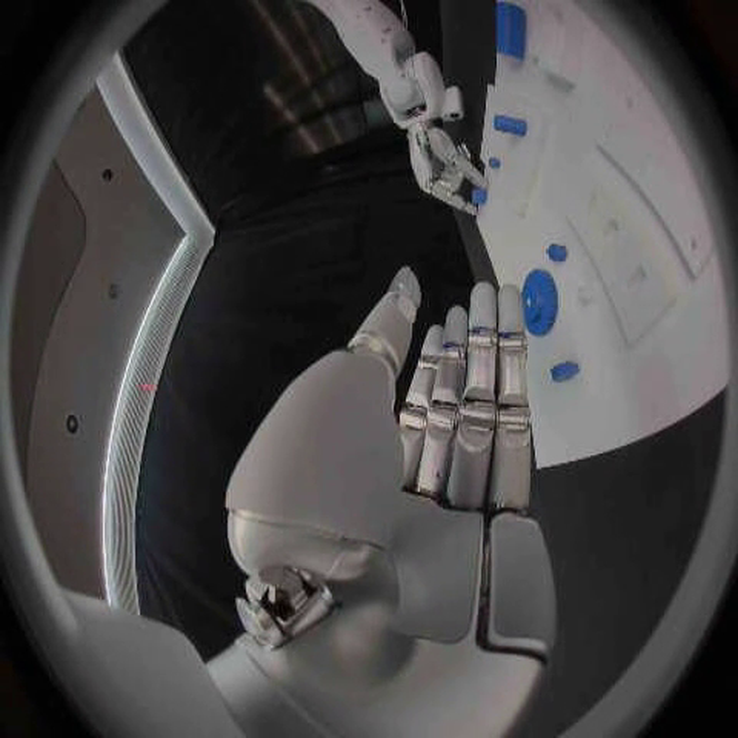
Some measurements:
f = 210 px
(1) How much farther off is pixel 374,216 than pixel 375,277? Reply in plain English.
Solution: Pixel 374,216 sits 13.1 centimetres further back.
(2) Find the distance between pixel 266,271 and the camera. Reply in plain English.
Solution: 97.1 centimetres from the camera.
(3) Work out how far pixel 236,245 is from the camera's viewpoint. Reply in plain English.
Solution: About 110.2 centimetres.
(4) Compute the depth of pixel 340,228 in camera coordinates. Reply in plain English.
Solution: Somewhere near 98.0 centimetres.
